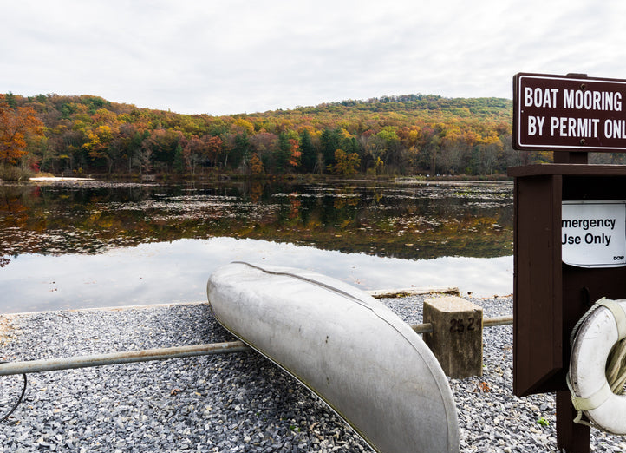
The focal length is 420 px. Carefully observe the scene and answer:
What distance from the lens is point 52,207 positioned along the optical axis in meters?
23.6

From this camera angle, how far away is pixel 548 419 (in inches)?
135

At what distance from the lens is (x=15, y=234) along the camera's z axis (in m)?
15.1

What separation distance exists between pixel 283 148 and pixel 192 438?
68.3 m

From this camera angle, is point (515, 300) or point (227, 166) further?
point (227, 166)

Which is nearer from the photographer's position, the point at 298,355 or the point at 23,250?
the point at 298,355

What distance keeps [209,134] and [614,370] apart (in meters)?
80.4

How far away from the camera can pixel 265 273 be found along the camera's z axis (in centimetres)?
495

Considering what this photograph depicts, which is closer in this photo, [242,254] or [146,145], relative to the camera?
[242,254]

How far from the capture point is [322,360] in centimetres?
302

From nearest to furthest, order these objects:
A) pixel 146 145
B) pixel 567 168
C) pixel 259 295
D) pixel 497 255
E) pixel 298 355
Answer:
pixel 567 168 → pixel 298 355 → pixel 259 295 → pixel 497 255 → pixel 146 145

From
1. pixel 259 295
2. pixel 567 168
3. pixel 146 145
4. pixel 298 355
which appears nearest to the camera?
pixel 567 168

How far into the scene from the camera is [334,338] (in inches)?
117

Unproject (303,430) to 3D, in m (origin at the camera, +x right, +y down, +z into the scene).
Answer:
(-0.07, 1.54, 3.27)

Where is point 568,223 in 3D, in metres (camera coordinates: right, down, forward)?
(1.51, -0.02, 2.48)

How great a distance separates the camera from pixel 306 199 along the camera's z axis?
3099 cm

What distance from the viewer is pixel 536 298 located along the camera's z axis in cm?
243

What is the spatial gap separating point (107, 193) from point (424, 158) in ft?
176

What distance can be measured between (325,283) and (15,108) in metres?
94.3

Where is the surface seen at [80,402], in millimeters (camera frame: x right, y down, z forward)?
(-2046, 1534, 3763)

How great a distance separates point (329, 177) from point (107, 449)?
67.8 metres

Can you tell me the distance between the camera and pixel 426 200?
1133 inches

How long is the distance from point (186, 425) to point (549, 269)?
2859 millimetres
